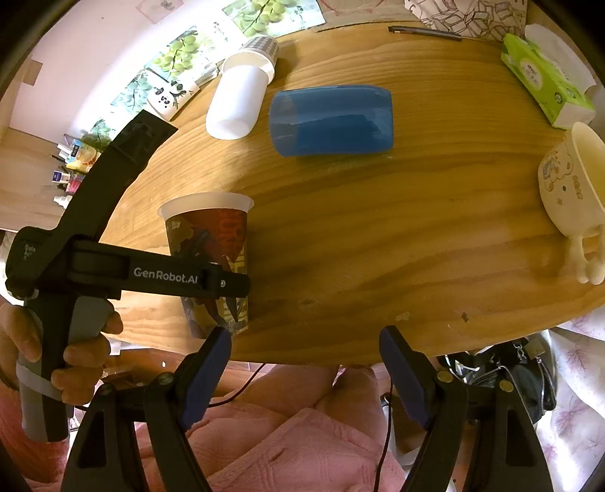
Seen from the camera, the point at (418, 92) lies at a depth of 7.0 inches.
Along the camera's viewing axis, the point at (286, 172) is 8.6 inches out.
The camera depth at the point at (310, 80) is 8.7 inches.
The real-world distance between the point at (345, 173) and the point at (467, 254) is approximately 5.0 inches.
The distance from the camera to the point at (187, 163) is 10.8 inches.
Between the point at (345, 173) and the point at (141, 218), the one more in the foreground is the point at (345, 173).
The point at (467, 254) is at a depth of 6.2 inches.
The point at (286, 172) lies at a distance from the point at (418, 92) of about 6.8 inches.
